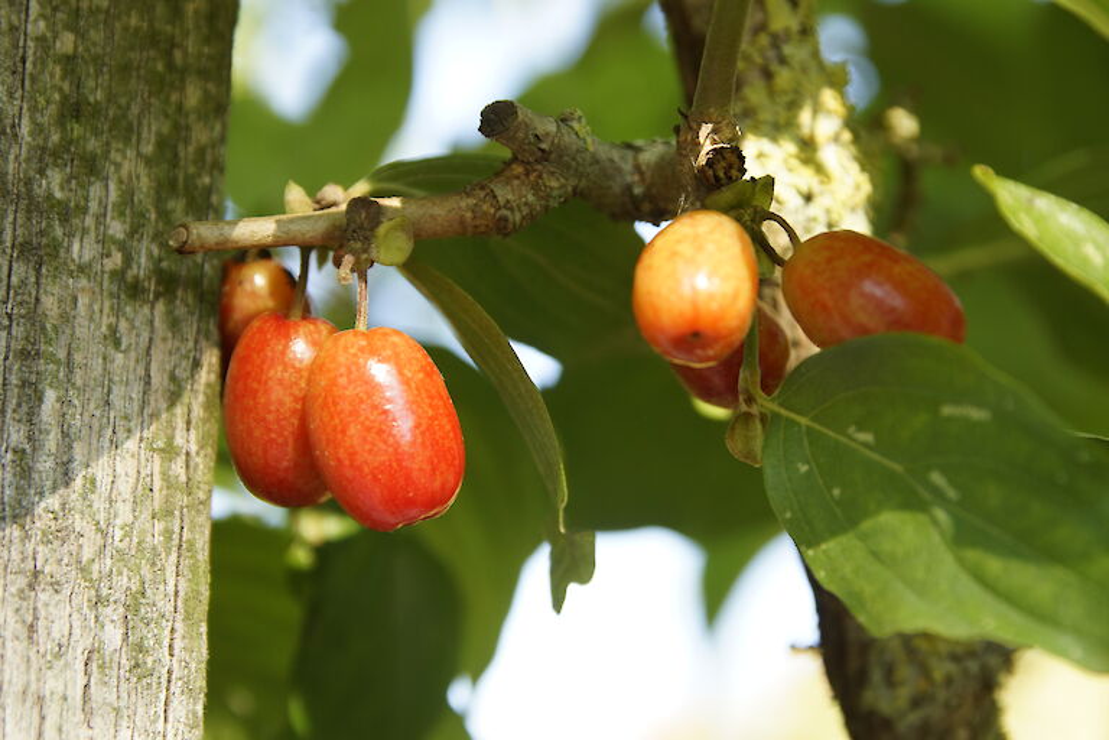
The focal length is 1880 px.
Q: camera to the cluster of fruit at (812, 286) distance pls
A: From the lens, the cluster of fruit at (812, 286) is about 16.1 cm away.
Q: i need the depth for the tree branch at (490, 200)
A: The tree branch at (490, 200) appears at a camera distance of 17.8 cm.
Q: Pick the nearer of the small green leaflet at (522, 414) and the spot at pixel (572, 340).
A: Between the spot at pixel (572, 340) and the small green leaflet at (522, 414), the nearer to the camera turns out to be the small green leaflet at (522, 414).
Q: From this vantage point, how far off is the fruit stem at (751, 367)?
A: From the lens, the fruit stem at (751, 367) is about 16.9 cm away.
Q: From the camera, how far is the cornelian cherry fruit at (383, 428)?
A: Relative to the camera, the cornelian cherry fruit at (383, 428) sits at a depth of 16.1 cm.
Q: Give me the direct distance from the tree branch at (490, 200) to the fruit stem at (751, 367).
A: Measured point to point, the tree branch at (490, 200) and the fruit stem at (751, 367) are 3.0 cm apart.
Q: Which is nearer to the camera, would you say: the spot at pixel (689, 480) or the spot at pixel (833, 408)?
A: Between the spot at pixel (689, 480) and the spot at pixel (833, 408), the one that comes first in depth is the spot at pixel (833, 408).
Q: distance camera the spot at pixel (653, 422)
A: From where the picture was taken, the spot at pixel (653, 422) is about 23.4 cm away.
